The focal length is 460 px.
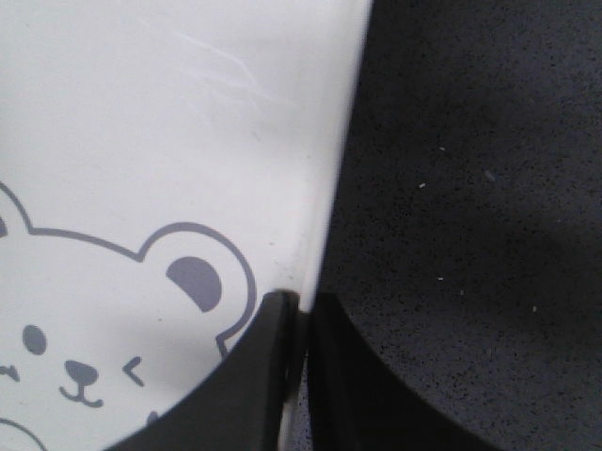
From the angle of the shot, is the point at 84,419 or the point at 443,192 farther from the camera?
the point at 443,192

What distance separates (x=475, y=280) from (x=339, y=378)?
0.207 metres

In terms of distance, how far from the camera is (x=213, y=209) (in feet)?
0.470

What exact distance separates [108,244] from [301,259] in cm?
6.5

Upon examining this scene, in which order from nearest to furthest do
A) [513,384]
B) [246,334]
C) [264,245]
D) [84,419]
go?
[246,334], [264,245], [84,419], [513,384]

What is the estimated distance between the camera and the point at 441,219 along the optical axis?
26.7 cm

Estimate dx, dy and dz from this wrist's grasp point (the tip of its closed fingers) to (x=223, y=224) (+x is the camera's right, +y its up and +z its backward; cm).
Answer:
(-2.4, 2.6, -2.3)

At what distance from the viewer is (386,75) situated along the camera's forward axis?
0.903ft

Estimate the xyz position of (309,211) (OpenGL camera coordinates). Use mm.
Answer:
(3, 0, -137)

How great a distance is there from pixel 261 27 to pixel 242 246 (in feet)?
0.206

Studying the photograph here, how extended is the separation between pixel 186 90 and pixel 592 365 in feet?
0.829

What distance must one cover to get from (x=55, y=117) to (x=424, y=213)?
0.194m

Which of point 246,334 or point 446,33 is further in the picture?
point 446,33

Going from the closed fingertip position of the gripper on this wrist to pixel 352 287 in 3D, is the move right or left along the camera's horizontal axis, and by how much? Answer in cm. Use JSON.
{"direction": "right", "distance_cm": 3.0}

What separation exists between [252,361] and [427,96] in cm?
22.6

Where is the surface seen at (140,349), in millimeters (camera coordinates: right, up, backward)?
(-53, -46, -154)

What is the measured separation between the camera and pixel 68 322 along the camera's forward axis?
16.0cm

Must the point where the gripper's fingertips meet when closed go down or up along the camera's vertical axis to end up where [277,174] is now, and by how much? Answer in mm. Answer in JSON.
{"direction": "up", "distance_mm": 41}

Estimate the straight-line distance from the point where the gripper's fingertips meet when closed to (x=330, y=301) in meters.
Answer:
0.015

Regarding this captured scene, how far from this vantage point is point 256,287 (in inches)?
5.66

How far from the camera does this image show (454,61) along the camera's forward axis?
0.883 ft

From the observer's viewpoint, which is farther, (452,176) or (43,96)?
(452,176)

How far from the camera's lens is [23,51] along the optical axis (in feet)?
0.487

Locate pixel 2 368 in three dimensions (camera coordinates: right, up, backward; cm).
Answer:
(-11.1, -5.9, -17.3)

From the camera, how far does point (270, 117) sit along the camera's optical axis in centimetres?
13.6

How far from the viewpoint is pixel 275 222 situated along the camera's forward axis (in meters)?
0.139

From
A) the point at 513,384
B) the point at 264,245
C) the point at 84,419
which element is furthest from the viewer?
the point at 513,384
